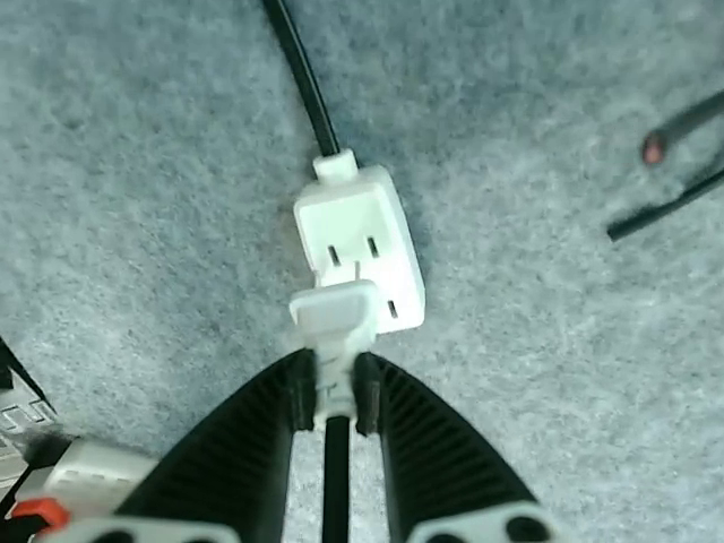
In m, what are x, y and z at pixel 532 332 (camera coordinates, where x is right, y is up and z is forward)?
(0.055, -0.021, 0.178)

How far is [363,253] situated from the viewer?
14.9 centimetres

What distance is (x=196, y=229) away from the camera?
16.5cm

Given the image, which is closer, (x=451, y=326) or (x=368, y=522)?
(x=451, y=326)

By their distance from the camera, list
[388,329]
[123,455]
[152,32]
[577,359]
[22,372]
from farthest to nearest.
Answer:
[123,455] > [22,372] > [577,359] > [388,329] > [152,32]

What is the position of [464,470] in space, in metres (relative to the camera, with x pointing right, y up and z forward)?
(0.016, -0.035, 0.090)

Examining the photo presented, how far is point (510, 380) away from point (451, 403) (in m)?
0.03

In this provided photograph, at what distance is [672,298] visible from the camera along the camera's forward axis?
0.17 metres

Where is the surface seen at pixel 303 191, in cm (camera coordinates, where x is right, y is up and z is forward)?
(-2.1, 2.4, 15.1)

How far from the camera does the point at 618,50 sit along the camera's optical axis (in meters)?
0.13

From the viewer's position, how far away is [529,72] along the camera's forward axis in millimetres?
134

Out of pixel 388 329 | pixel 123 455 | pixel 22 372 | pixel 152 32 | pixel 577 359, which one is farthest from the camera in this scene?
pixel 123 455

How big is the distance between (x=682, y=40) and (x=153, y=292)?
0.18m

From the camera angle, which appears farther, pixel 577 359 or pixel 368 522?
pixel 368 522

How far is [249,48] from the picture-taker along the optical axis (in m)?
0.14

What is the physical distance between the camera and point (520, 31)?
12.9 cm

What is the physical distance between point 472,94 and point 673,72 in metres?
0.05

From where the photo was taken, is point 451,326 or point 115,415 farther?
point 115,415

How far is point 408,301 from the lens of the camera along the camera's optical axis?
0.511 ft

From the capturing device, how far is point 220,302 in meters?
0.18

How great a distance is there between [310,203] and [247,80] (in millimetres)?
37

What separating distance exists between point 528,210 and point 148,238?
122mm
